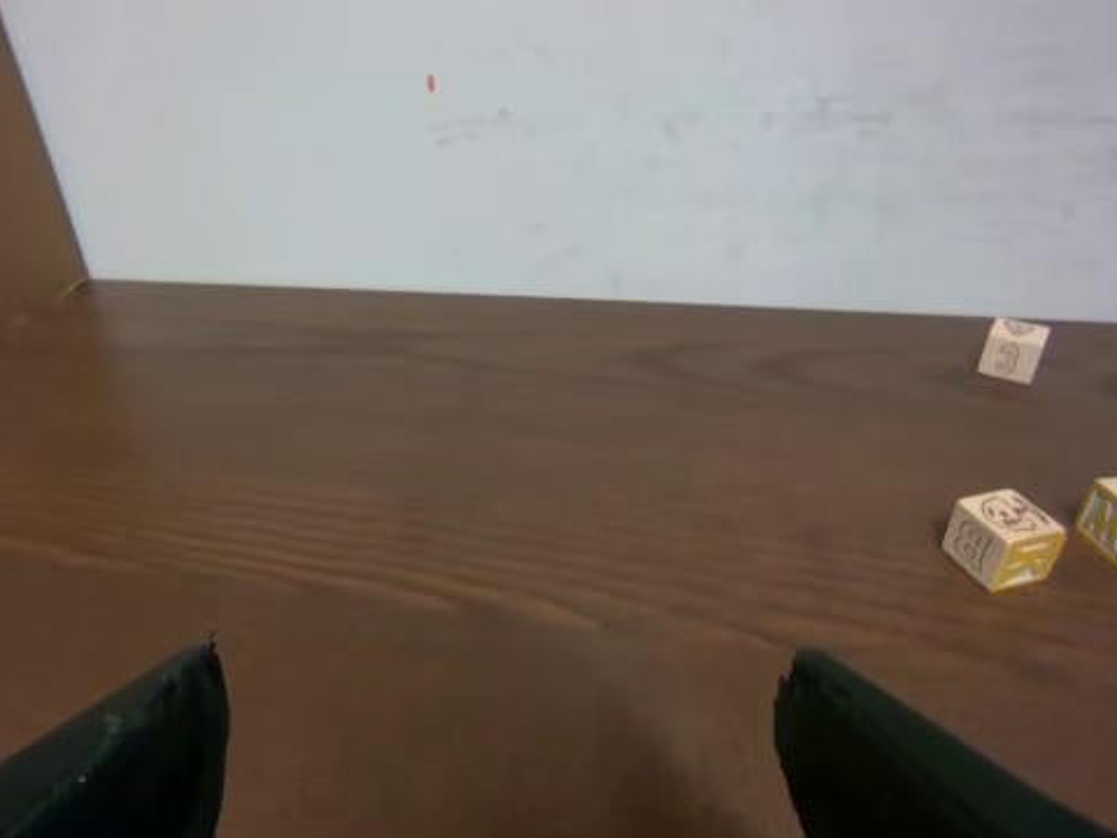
If the camera pans right, will the white block near (1001,543) drift toward the middle of the frame?
Answer: yes
Imagine walking toward the camera from a point far beyond both objects along its line of sight. Which would you reach first, the white block near (1001,543) or the white cube near (1018,338)?
Answer: the white cube
